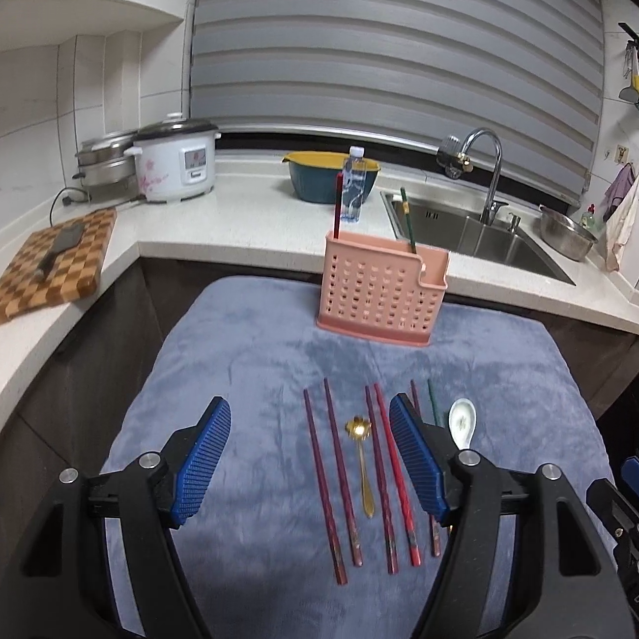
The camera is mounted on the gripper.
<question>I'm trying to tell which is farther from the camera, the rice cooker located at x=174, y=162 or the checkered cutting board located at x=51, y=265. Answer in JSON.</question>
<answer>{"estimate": "rice cooker"}</answer>
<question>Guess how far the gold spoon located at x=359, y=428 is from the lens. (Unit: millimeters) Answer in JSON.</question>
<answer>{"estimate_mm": 325}</answer>
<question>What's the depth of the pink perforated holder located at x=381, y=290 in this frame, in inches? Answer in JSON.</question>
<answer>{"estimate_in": 16.7}</answer>
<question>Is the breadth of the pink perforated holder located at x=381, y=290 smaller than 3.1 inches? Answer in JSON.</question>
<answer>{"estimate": false}</answer>
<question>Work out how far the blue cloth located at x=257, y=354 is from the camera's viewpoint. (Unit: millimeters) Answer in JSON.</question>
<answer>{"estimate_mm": 420}</answer>
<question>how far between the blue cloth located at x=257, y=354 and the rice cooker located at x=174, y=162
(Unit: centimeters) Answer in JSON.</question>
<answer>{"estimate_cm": 59.2}</answer>
